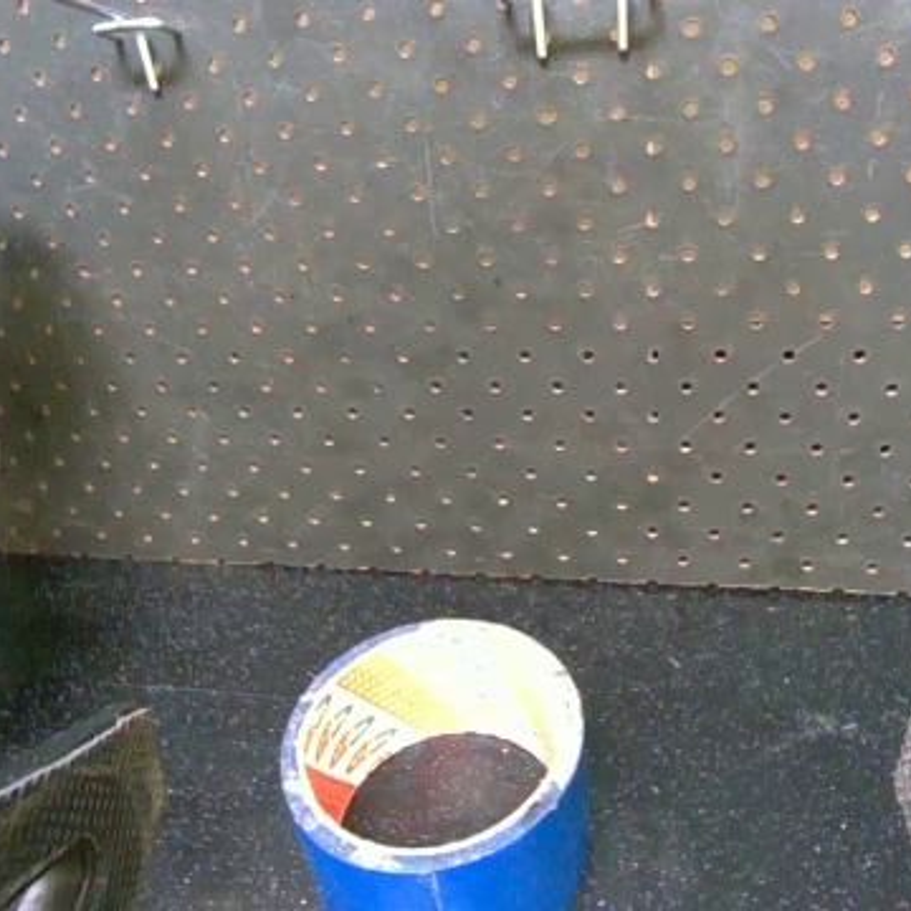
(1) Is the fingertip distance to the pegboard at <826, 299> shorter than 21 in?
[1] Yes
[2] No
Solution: 1
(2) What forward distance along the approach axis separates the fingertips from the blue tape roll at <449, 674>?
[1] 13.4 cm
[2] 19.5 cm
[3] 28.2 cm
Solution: 1
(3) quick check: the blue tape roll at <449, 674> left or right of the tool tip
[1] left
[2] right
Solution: 1
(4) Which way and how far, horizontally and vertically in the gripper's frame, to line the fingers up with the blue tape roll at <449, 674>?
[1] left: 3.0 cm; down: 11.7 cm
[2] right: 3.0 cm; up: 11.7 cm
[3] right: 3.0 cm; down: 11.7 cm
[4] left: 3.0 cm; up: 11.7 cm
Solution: 1
